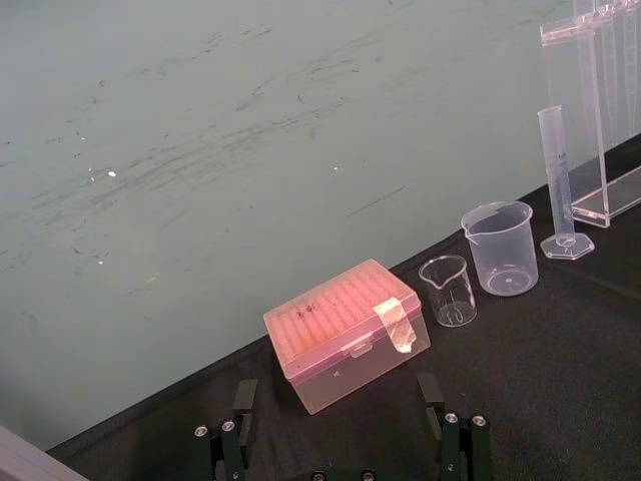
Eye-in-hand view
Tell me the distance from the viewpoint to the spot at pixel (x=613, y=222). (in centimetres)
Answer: roughly 35.4 centimetres
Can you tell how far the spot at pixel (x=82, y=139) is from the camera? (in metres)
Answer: roughly 0.553 metres
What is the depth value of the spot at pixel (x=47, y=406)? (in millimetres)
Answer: roughly 662 millimetres
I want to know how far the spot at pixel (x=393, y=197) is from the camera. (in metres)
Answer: roughly 0.714 metres
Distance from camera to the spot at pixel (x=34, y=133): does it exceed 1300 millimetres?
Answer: no
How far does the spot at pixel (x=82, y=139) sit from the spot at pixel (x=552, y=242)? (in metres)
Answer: roughly 0.597 metres
